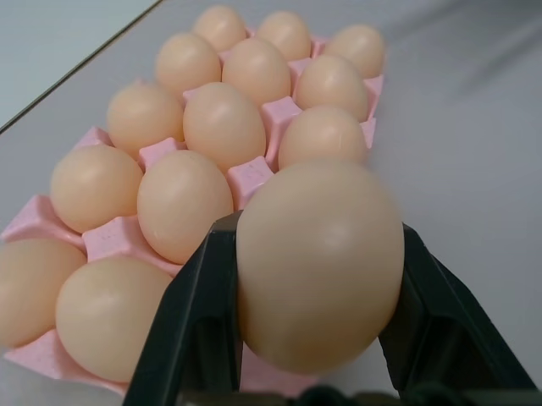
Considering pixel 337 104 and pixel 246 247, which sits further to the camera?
pixel 337 104

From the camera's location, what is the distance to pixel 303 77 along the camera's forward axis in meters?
0.170

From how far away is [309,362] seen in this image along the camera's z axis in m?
0.067

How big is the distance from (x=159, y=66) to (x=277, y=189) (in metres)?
0.150

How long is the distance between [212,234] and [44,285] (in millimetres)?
73

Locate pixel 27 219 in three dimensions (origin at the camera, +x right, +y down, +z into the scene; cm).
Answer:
(-9.9, 0.6, 13.5)

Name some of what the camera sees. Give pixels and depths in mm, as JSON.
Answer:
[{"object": "smooth pale orange egg", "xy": [318, 265], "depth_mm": 62}]

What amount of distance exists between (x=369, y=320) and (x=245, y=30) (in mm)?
210

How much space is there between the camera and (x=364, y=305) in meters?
0.064

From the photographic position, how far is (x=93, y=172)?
5.04 inches

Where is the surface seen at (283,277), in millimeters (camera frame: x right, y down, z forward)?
(2, 14, 63)

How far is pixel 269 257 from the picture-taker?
0.212 feet

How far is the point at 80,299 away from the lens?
10.0 cm

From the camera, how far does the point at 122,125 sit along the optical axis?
149mm

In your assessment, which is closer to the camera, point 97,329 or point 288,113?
point 97,329

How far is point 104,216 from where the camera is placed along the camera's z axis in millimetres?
130

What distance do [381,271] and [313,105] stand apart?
11.9 cm

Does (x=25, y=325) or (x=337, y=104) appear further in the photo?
(x=337, y=104)
